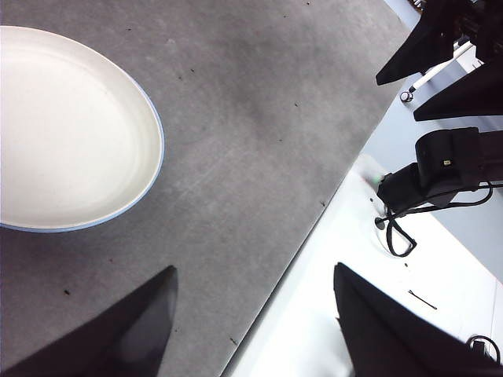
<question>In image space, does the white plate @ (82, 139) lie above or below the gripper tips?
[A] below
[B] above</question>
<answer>B</answer>
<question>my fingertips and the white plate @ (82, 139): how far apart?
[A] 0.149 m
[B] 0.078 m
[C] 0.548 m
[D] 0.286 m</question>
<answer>D</answer>
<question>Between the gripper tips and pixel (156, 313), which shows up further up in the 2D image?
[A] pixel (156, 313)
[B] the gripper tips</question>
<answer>B</answer>
